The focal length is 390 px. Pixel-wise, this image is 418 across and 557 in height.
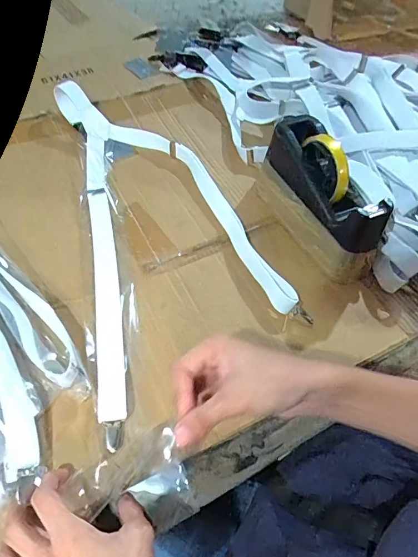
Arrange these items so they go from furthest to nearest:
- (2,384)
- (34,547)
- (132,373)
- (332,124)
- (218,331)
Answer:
(332,124) → (218,331) → (132,373) → (2,384) → (34,547)

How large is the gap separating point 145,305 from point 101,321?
5.2 centimetres

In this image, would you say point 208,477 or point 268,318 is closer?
point 208,477

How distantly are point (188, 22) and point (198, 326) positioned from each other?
2.418 ft

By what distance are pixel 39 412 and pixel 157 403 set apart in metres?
0.110

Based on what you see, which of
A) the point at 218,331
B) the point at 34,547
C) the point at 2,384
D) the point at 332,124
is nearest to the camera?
the point at 34,547

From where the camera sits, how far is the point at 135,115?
25.95 inches

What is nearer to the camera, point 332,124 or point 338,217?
point 338,217

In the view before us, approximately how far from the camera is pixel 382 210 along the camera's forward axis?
0.427m

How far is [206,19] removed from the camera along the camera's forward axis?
2.665 ft

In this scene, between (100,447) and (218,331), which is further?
(218,331)

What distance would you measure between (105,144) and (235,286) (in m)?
0.312

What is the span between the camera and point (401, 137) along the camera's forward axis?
550 mm

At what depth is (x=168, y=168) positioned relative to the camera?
58.9 centimetres

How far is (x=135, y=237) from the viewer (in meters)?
0.512

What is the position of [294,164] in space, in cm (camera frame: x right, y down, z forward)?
(10.7, -14.2, 48.6)

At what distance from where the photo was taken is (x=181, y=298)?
0.464 m

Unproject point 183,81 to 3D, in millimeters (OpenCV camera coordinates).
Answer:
(-46, -352, 694)

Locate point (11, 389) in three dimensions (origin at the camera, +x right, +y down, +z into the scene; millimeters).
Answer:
(-181, 102, 358)

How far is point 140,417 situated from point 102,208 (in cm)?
28.7

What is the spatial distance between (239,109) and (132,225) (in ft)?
0.966

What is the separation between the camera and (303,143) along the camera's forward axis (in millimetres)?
481

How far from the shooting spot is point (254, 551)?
0.383 m
